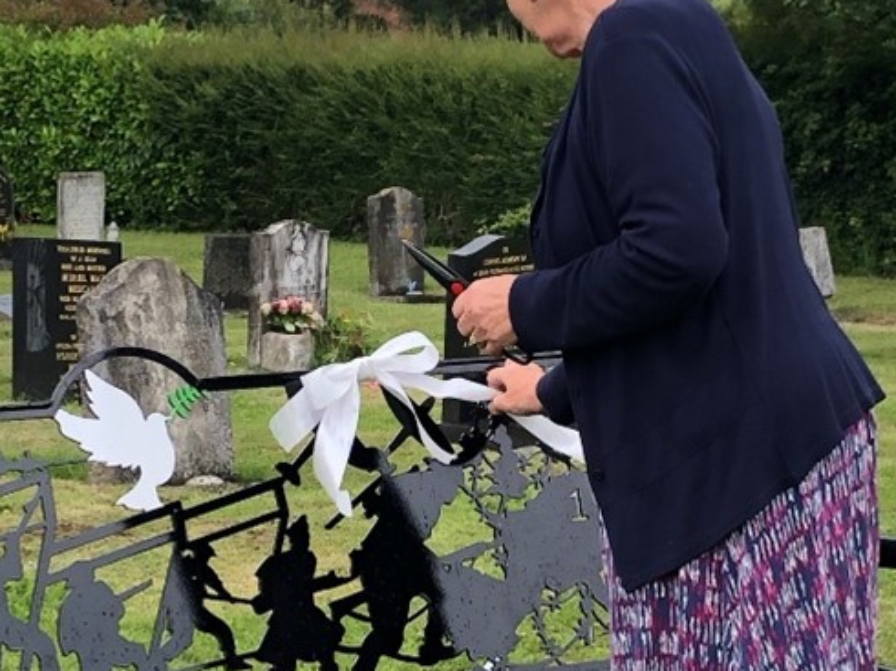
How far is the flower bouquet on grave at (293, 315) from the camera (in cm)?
1225.0
